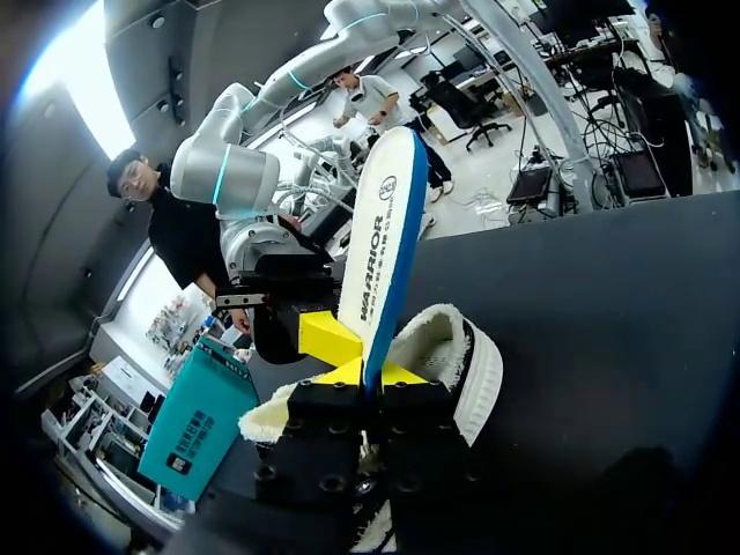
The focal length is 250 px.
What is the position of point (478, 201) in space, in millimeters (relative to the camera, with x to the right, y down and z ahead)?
(856, -569, 1793)

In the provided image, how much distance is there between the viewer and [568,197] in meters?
0.837

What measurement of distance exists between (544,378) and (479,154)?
2924mm

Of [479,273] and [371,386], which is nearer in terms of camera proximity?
[371,386]

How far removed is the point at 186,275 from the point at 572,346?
3.579 ft

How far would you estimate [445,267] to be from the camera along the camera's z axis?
0.890ft

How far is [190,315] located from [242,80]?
397.4cm

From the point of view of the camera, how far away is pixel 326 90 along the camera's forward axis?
4220 mm

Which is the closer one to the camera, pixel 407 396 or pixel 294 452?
pixel 294 452

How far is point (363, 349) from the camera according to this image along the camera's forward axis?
0.107 meters

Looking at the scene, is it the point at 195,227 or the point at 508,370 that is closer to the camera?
the point at 508,370

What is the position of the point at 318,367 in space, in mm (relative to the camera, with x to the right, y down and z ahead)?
(-74, 131, 314)

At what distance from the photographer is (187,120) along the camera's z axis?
206.6cm

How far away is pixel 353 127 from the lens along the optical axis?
4025 mm

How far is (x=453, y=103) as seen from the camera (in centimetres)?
221.3

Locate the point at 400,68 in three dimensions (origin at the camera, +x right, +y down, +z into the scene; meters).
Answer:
(0.664, -4.758, 4.228)

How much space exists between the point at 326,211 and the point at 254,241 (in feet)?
4.016

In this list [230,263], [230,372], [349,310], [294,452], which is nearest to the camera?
[294,452]

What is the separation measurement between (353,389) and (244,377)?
0.470 metres

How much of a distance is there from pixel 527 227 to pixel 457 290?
0.101m

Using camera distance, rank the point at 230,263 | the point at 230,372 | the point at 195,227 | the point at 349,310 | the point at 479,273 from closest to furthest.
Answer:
the point at 349,310 → the point at 479,273 → the point at 230,263 → the point at 230,372 → the point at 195,227

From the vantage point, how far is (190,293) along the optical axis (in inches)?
131.23

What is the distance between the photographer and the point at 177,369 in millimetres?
2830
